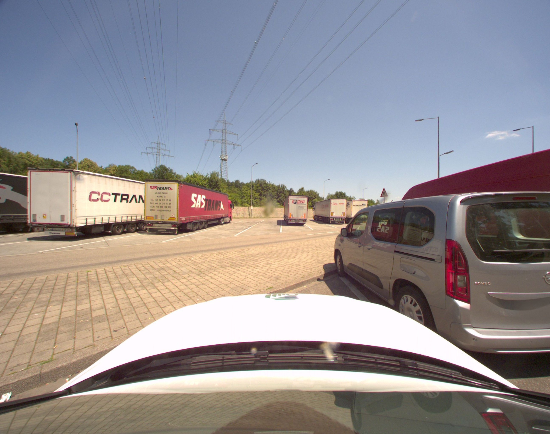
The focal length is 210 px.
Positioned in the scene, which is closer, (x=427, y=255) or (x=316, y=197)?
(x=427, y=255)

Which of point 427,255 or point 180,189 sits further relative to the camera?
point 180,189

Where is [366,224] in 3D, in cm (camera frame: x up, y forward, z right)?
(-17, 376, 160)

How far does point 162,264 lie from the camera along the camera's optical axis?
5.79m

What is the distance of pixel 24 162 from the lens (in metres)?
74.6

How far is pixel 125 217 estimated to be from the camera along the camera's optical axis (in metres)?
15.2

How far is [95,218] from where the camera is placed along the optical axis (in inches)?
504

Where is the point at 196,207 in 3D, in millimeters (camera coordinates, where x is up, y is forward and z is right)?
(742, 18173, -7290)

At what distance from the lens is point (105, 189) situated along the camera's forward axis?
13411 millimetres

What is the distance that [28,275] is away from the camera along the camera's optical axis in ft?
17.0

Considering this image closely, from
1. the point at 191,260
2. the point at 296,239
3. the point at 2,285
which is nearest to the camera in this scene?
the point at 2,285

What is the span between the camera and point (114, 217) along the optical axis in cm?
1421

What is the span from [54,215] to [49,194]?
121 centimetres

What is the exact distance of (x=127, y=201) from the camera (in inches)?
602

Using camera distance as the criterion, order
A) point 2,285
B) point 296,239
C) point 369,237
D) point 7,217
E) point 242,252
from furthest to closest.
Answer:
1. point 7,217
2. point 296,239
3. point 242,252
4. point 2,285
5. point 369,237

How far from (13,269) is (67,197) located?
7.47 m

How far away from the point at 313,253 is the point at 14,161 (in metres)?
116

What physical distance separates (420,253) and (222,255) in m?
6.12

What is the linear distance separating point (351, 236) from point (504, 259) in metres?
2.52

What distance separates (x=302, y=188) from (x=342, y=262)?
217 ft

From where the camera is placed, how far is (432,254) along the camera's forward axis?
87.9 inches

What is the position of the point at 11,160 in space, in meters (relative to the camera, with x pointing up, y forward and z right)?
(19.28, 72.23, -93.88)

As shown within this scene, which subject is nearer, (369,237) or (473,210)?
(473,210)
